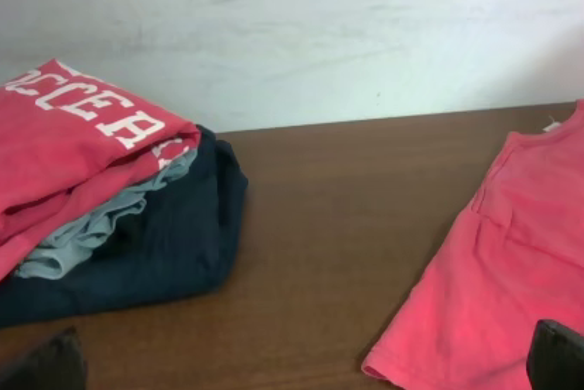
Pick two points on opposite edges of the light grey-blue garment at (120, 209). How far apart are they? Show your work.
Physical size ≈ 18.2 cm
Opposite edges: (24, 278), (195, 156)
Size in the image = √((195 - 24)² + (278 - 156)²) = 210 px
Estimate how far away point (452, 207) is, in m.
0.44
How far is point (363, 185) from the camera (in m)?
0.48
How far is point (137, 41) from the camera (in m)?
0.56
